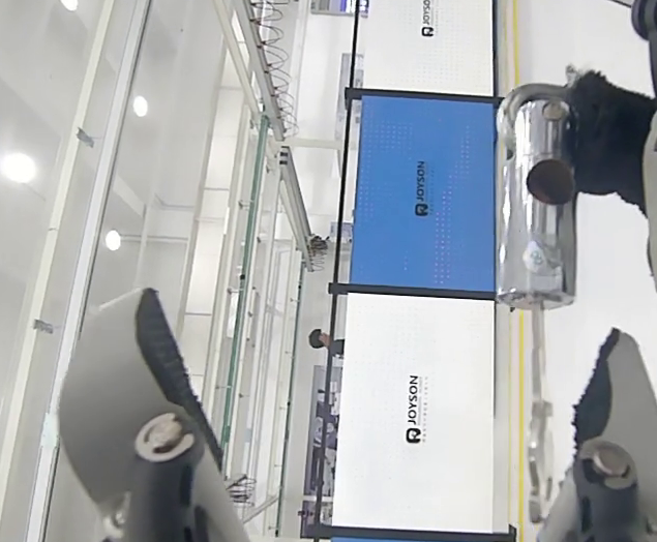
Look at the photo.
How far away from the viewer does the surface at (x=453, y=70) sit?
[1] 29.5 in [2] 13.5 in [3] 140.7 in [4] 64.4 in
3
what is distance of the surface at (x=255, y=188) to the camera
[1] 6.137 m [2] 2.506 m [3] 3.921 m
1
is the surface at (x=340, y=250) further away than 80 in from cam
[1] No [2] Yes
2
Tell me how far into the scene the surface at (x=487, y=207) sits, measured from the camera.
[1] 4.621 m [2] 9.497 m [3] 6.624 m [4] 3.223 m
4
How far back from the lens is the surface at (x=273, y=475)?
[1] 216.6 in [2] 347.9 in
1
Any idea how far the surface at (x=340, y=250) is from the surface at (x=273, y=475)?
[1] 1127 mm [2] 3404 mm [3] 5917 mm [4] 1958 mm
2
